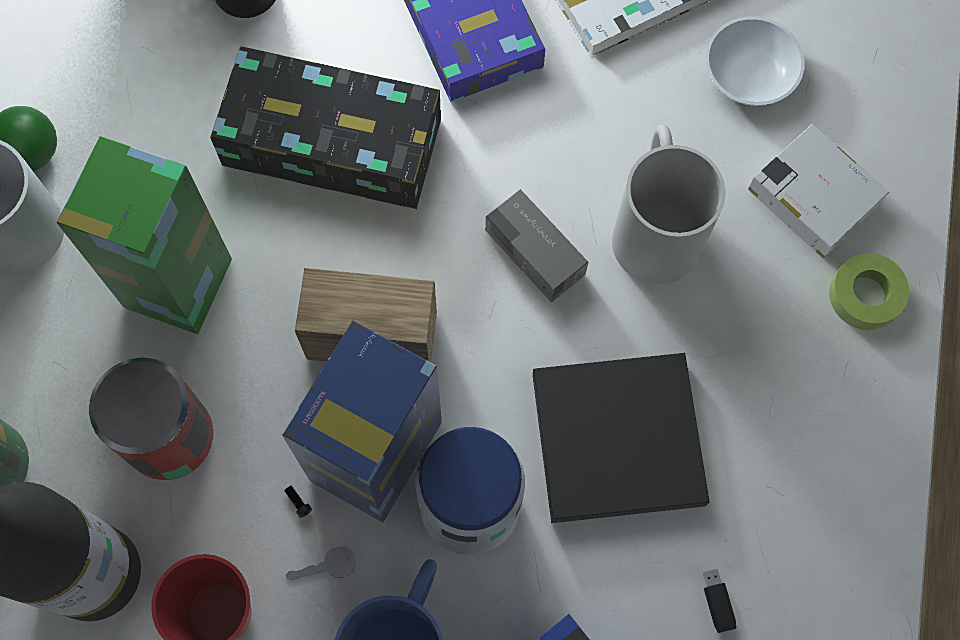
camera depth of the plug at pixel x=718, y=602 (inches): 41.2
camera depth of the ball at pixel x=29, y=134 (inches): 43.9
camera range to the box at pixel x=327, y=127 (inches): 43.8
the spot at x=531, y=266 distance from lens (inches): 43.5
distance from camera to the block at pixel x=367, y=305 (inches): 41.0
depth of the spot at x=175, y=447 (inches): 39.5
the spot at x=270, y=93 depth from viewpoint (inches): 44.1
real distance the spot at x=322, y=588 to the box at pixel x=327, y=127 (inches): 14.9
